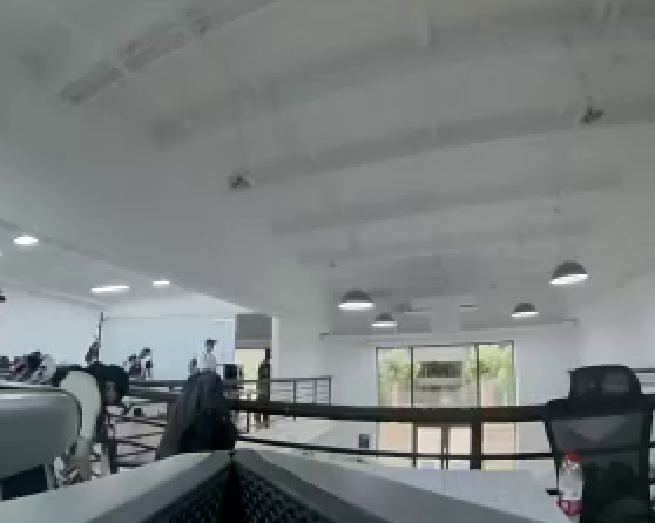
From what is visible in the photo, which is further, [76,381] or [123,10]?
[123,10]

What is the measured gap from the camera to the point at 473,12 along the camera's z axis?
2.356 meters

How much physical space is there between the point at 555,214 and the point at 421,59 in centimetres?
357.6

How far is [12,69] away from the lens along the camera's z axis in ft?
6.110

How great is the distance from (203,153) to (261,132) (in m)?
0.711

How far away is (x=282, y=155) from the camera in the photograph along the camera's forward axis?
12.450 ft

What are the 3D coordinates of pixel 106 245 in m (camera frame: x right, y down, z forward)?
(-2.026, -0.166, 2.853)

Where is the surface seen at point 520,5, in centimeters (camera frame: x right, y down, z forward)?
(151.1, -184.6, 227.0)

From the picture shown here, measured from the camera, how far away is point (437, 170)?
4223 mm

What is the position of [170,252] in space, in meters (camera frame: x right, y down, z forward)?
(-1.699, -0.109, 3.587)

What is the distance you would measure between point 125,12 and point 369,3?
1679 millimetres

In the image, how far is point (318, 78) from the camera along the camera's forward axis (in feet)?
9.513

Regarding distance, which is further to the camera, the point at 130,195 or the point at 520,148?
the point at 520,148

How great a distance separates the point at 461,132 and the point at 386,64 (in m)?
1.257

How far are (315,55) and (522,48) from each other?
5.609ft

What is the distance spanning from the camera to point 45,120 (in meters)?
2.194

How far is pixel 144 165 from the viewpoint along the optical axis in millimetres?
3176

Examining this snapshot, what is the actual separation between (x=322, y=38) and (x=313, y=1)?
33.8 centimetres

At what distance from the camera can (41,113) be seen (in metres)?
2.147

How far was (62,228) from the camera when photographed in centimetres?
242.6

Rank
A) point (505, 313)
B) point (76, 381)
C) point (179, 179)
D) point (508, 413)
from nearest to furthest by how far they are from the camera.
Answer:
point (76, 381)
point (508, 413)
point (179, 179)
point (505, 313)

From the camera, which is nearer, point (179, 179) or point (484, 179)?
point (179, 179)

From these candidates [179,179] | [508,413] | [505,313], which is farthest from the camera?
[505,313]
